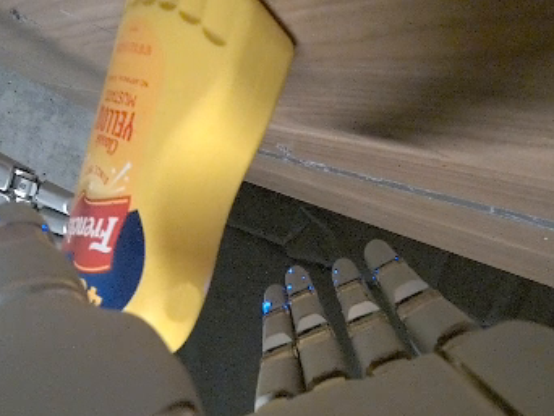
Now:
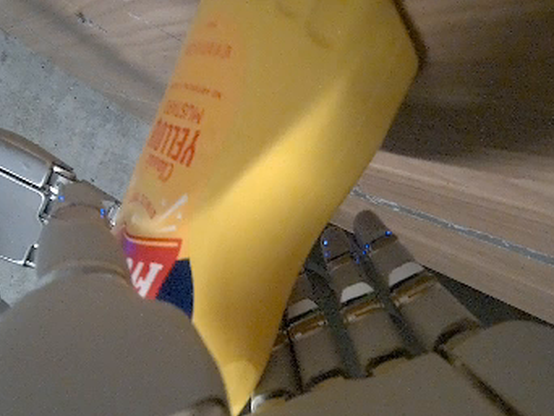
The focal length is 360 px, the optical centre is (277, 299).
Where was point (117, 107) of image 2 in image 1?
[61, 98]
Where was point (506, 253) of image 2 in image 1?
[417, 197]
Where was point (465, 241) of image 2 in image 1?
[387, 192]
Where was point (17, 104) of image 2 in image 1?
out of view
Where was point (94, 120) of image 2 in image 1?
[39, 113]
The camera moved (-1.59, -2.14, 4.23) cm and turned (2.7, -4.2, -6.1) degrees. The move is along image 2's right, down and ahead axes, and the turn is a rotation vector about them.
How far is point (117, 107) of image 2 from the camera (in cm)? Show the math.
In image 1: (61, 98)
Lens distortion: small, but non-square pixels can throw off triangulation
Depth by eye ≈ 73.7 cm
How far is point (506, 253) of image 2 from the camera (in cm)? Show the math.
In image 1: (417, 197)
Lens distortion: small, but non-square pixels can throw off triangulation
Depth by eye ≈ 26.3 cm
